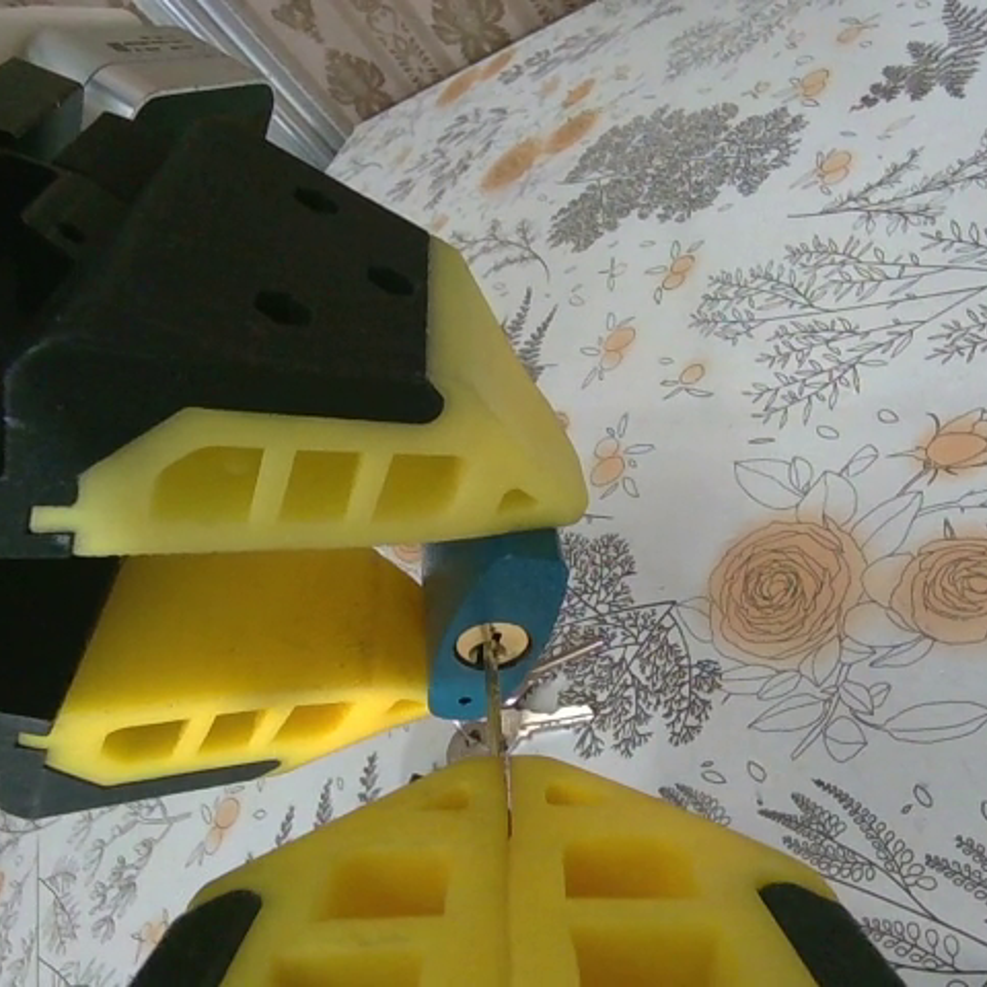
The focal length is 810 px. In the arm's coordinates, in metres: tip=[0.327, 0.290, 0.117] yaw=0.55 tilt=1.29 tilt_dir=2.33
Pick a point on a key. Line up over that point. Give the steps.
Key: at (494, 700)
Spot straight below the gripper: (828, 978)
Gap right in the picture ≈ -0.009 m
Gap up in the picture ≈ 0.020 m
Picture right, in the arm's axes = (cos(yaw), sin(yaw)) = (cos(0.55), sin(0.55)) = (0.853, 0.523)
Picture up, in the arm's axes = (-sin(yaw), cos(yaw)) = (-0.523, 0.853)
Move = gap right · picture right + gap up · picture up = -0.009 · (0.853, 0.523) + 0.020 · (-0.523, 0.853) = (-0.018, 0.012) m
Target = tip + move = (0.327, 0.290) + (-0.018, 0.012) = (0.309, 0.302) m
Distance to move = √((-0.018)² + 0.012²) = 0.022 m
Already lined up (within 0.02 m)? 0.022 ≥ 0.02, so no
